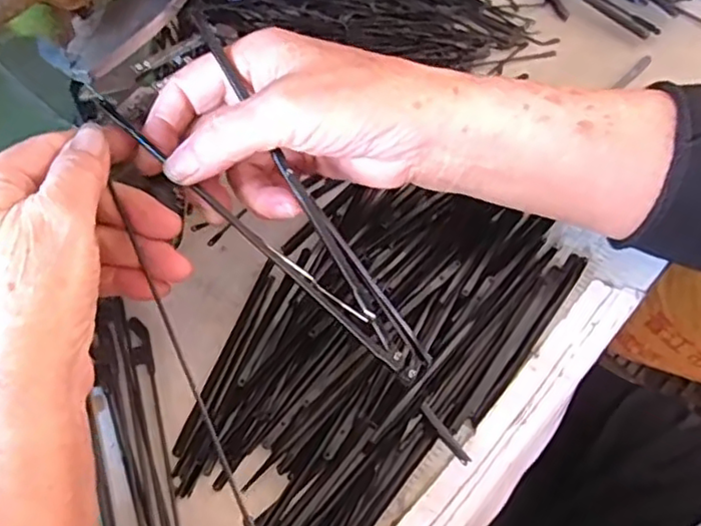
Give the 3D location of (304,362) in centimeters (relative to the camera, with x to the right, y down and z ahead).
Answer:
(-2.0, 4.3, 27.7)

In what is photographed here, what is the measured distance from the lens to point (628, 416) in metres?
0.476

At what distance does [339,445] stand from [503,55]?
243 mm

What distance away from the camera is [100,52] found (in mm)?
247

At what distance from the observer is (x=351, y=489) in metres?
0.263

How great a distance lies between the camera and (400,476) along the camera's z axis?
26.9 centimetres

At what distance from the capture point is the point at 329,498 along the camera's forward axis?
0.853 ft

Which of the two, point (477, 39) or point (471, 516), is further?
point (477, 39)

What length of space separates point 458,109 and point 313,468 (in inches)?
6.08

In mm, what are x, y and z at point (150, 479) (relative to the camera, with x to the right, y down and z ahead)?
(-84, 91, 260)

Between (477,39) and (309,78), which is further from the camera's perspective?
(477,39)

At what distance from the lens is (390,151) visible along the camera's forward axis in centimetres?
25.9

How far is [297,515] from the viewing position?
25.7 centimetres

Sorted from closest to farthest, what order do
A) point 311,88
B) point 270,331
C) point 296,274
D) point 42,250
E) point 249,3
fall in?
point 42,250
point 311,88
point 296,274
point 270,331
point 249,3

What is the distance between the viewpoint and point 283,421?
0.270 metres

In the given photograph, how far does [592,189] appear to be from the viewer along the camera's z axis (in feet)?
0.934

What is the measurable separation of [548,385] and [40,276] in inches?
8.49

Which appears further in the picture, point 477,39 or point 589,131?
point 477,39

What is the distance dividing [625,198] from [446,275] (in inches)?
3.21

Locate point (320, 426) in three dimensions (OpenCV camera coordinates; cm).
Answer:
(-1.3, 6.9, 27.1)

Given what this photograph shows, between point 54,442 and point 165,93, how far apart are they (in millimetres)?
153

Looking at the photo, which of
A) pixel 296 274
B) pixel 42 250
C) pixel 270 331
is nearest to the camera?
pixel 42 250

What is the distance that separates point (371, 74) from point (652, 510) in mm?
331
